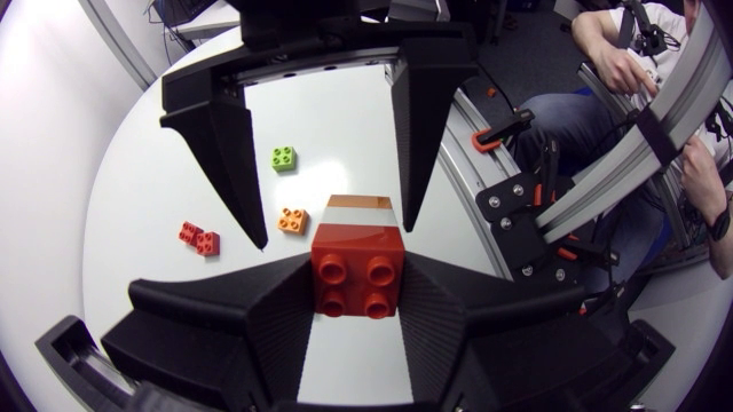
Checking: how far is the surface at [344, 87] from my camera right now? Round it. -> Looks like 45 centimetres.
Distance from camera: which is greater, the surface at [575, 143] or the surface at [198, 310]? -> Probably the surface at [575, 143].
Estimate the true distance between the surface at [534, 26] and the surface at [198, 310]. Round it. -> Somewhere around 275 centimetres.
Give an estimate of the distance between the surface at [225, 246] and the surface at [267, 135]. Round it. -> 20 centimetres or so.
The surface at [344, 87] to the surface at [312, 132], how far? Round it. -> About 11 centimetres, straight-line.
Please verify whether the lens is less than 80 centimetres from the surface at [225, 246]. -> yep
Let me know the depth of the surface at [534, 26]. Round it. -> Maybe 162 centimetres.
